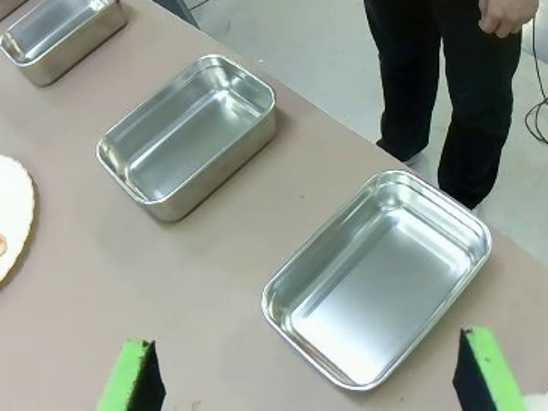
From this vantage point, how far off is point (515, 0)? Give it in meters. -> The camera is 0.691 metres from point (515, 0).
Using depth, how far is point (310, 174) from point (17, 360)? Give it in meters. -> Approximately 0.371 metres.
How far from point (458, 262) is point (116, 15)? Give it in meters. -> Approximately 0.571 metres.
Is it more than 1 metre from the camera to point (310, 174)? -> nope
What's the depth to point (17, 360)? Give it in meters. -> Its depth is about 0.521 metres.
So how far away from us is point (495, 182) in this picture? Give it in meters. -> Point (495, 182) sits about 1.491 metres away.
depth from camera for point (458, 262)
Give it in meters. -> 0.484 metres.
